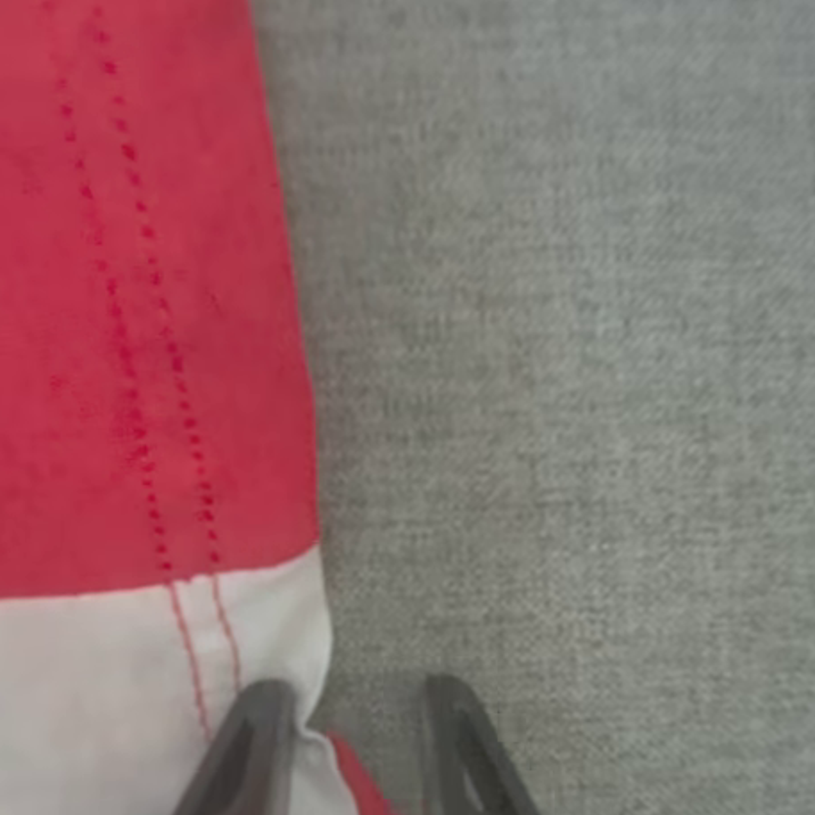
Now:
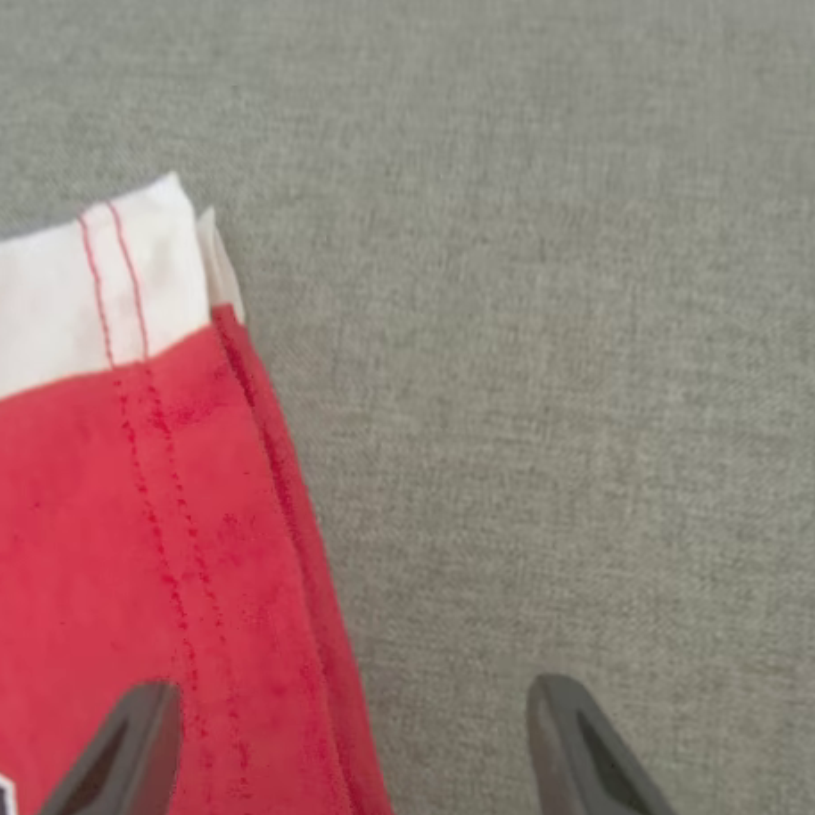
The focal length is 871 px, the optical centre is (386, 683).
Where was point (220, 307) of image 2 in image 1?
out of view
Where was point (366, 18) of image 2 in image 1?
out of view
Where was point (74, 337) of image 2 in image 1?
out of view
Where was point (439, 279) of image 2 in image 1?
out of view
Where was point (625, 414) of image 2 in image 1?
out of view
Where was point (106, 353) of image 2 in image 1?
out of view
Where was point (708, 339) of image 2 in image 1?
out of view
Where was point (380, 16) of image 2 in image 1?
out of view
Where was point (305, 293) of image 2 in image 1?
out of view
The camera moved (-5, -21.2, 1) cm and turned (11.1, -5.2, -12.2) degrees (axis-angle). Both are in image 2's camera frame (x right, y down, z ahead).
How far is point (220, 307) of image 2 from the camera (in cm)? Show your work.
Same point in image 1: out of view, so can't triangulate
Estimated depth: about 14.2 cm
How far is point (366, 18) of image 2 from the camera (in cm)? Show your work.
Same point in image 1: out of view, so can't triangulate
Estimated depth: about 16.5 cm
